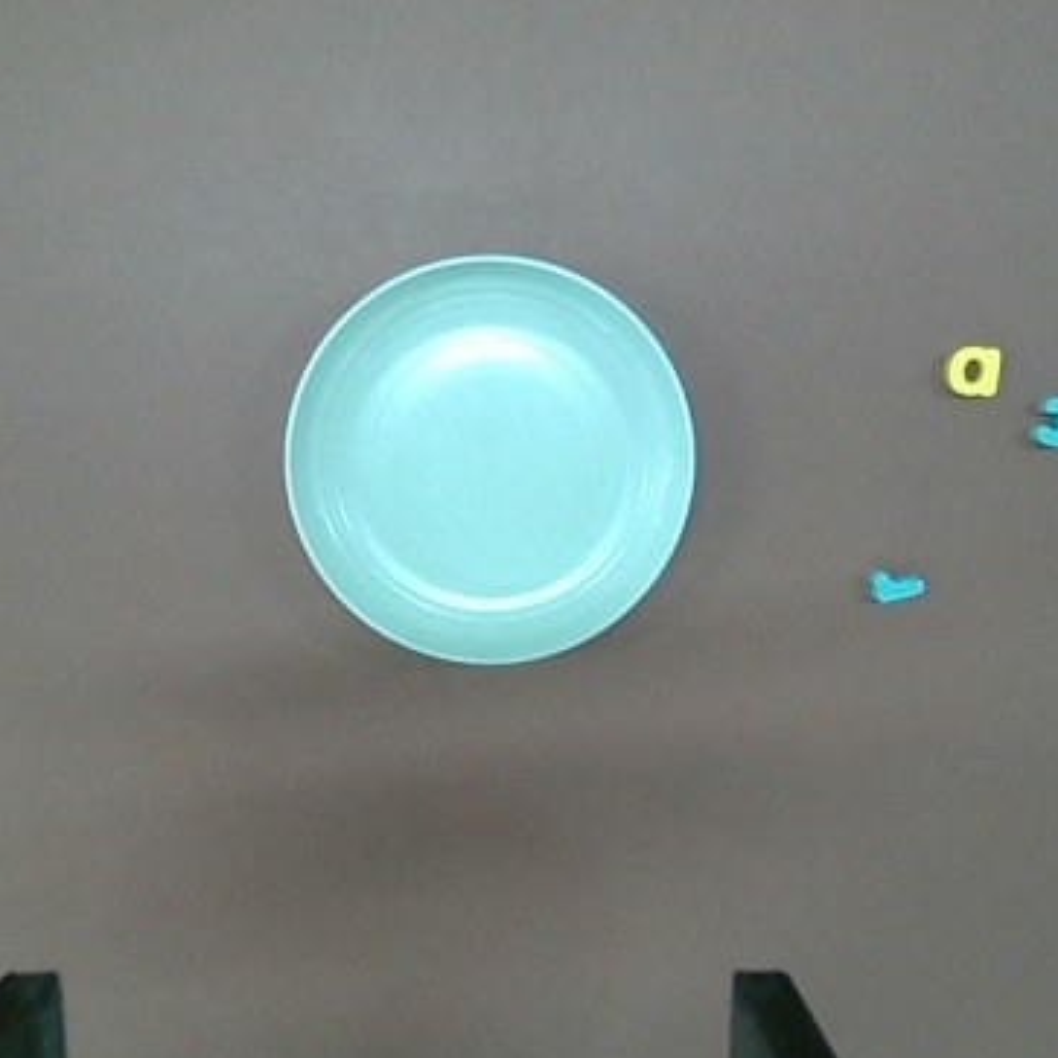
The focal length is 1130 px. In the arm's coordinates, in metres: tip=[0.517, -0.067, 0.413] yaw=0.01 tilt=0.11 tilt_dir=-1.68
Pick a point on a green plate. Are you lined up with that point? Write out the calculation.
Green plate: pixel (494, 447)
Where the gripper would land: (462, 534)
Gap right in the image ≈ 0.016 m
Gap up in the image ≈ 0.044 m
Image right, in the arm's axes = (cos(yaw), sin(yaw)) = (cos(0.01), sin(0.01)) = (1.000, 0.010)
Image up, in the arm's axes = (-sin(yaw), cos(yaw)) = (-0.010, 1.000)
Move = gap right × image right + gap up × image up = 0.016 × (1.000, 0.010) + 0.044 × (-0.010, 1.000) = (0.016, 0.044) m
New position = tip + move = (0.517, -0.067) + (0.016, 0.044) = (0.533, -0.023) m
Distance to move = √(0.016² + 0.044²) = 0.047 m
Lined up (within 0.02 m)? 0.047 ≥ 0.02, so no
